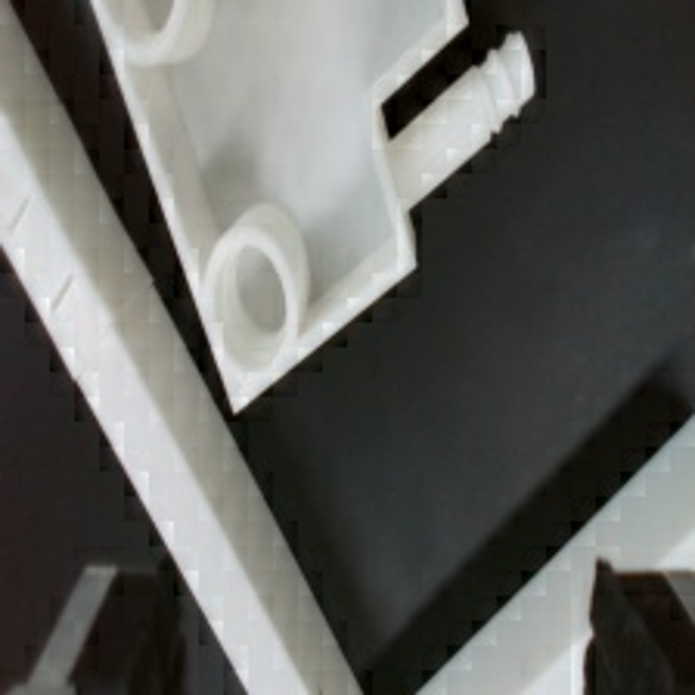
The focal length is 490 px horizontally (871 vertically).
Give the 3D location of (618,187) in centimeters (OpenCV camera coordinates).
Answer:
(9.5, -3.1, 17.5)

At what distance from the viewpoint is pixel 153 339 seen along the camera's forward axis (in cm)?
18.7

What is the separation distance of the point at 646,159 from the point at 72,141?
21.0 cm

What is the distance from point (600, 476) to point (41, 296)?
0.21m

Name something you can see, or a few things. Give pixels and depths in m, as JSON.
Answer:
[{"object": "peg", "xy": [466, 107], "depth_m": 0.156}, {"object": "round socket", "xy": [255, 286], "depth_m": 0.191}]

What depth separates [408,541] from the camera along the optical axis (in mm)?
209

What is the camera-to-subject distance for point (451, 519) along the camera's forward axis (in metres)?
0.20

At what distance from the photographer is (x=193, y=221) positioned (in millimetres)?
171

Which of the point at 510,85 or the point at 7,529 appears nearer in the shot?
the point at 510,85

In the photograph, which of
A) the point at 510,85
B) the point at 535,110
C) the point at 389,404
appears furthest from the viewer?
the point at 389,404

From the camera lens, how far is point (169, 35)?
5.98 inches

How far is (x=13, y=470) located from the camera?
0.729 ft

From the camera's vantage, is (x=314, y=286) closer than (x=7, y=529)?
Yes

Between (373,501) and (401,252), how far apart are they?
0.247ft

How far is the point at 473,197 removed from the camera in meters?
0.18

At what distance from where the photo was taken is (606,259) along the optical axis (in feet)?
0.59

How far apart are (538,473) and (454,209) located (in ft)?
0.23

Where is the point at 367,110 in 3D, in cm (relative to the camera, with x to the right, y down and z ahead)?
(0.5, -4.0, 15.0)
